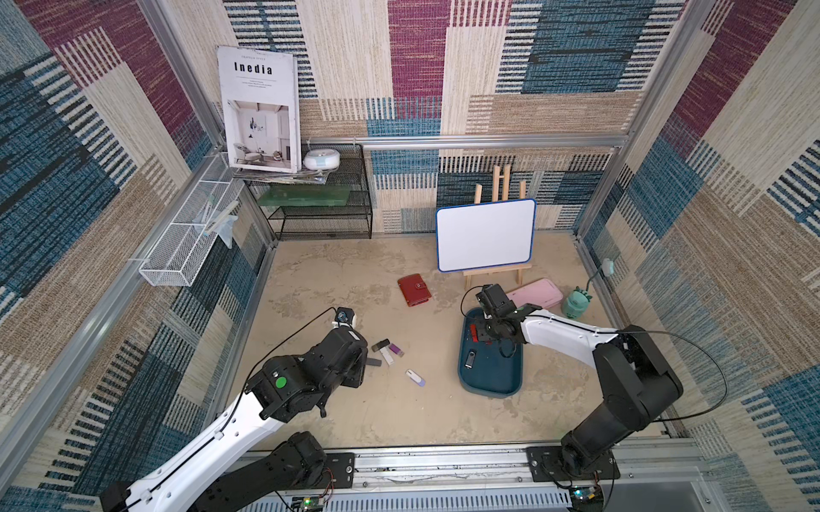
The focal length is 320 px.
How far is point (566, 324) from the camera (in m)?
0.579
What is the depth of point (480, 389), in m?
0.801
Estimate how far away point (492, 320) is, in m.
0.799
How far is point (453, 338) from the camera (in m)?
0.961
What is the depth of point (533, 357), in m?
0.924
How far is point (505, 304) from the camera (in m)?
0.744
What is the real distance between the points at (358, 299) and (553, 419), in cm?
64.7
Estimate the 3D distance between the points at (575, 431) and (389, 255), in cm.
75.9
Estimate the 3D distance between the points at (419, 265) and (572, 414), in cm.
62.9
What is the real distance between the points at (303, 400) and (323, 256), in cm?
77.1
